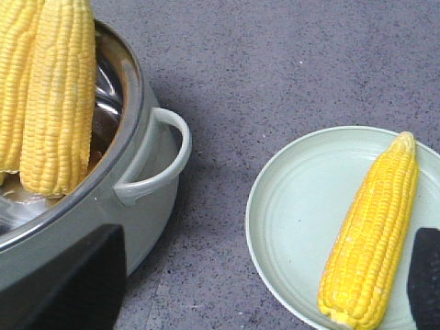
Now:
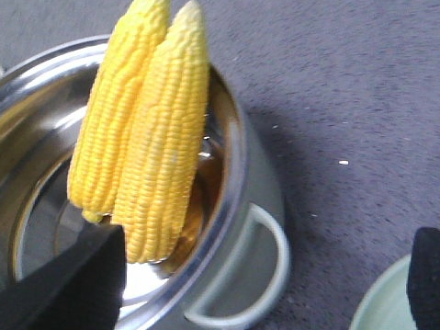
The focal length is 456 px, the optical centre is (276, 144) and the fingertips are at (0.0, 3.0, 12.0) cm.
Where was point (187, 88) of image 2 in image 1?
[79, 29]
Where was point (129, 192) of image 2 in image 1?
[36, 127]
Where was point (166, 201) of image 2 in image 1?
[73, 131]
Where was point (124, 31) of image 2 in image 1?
out of view
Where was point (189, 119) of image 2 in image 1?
[84, 57]
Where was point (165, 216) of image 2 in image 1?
[74, 145]
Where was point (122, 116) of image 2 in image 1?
[18, 68]
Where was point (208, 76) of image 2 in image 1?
[93, 23]
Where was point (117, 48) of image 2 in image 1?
[6, 8]
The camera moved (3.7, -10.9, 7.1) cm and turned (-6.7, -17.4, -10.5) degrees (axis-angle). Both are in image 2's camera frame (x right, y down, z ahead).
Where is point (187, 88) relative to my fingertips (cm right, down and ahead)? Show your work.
Match in image 1: (79, 29)
Lens distortion: small
Without the rotation = (79, 29) rotated by (6.7, 17.4, 10.5) degrees = (251, -40)
Disparity in y = -40 - 88 = -128 px
Pixels from centre = -40 - 144 = -184 px
Depth = (focal length × move down - pixels from centre × move ahead) / disparity = (456 × (-10.9) - (-184) × 7.1) / (-128) = (-4970.4 - (-1306.4)) / (-128) = -3664 / (-128) = 28.6 cm
Right of the camera = (x - centre x) × depth / focal length = (187 - 276) × 28.6 / 456 = -5.6 cm
Down from the camera = (y - centre y) × depth / focal length = (88 - 144) × 28.6 / 456 = -3.5 cm
From the fingertips = (right, down, depth) - fingertips = (-5.6, -3.5, 28.6) - (0.0, 3.0, 12.0) = (-5.6, -6.5, 16.6) cm
Between the fingers? no
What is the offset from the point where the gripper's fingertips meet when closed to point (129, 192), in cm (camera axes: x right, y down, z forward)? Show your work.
Match in image 1: (36, 127)
Lens distortion: small
Without the rotation = (36, 127) rotated by (6.7, 17.4, 10.5) degrees = (201, 49)
Disparity in y = 49 - 192 = -143 px
Pixels from centre = 49 - 144 = -95 px
Depth = (focal length × move down - pixels from centre × move ahead) / disparity = (456 × (-10.9) - (-95) × 7.1) / (-143) = (-4970.4 - (-674.5)) / (-143) = -4295.9 / (-143) = 30.0 cm
Right of the camera = (x - centre x) × depth / focal length = (129 - 276) × 30.0 / 456 = -9.7 cm
Down from the camera = (y - centre y) × depth / focal length = (192 - 144) × 30.0 / 456 = 3.2 cm
From the fingertips = (right, down, depth) - fingertips = (-9.7, 3.2, 30.0) - (0.0, 3.0, 12.0) = (-9.7, 0.2, 18.0) cm
Between the fingers? no
